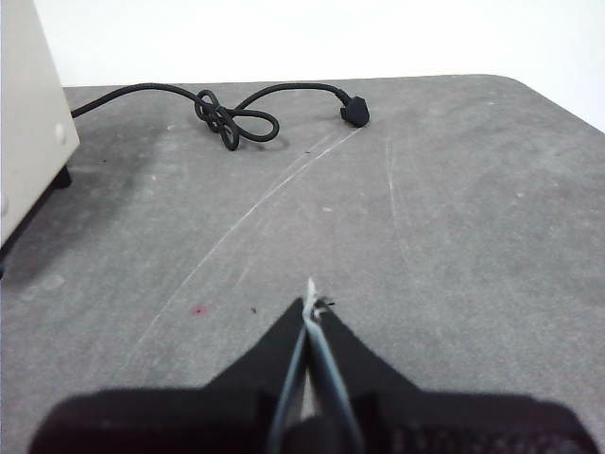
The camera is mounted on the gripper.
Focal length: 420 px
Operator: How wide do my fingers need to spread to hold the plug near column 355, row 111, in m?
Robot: 0.033
